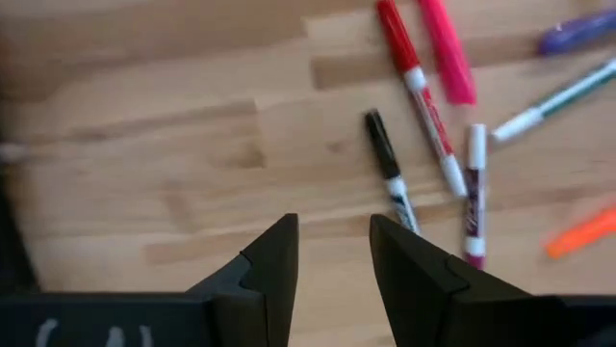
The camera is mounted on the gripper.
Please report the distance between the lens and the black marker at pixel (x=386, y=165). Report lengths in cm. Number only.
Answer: 20.9
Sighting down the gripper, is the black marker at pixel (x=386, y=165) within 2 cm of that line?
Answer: No.
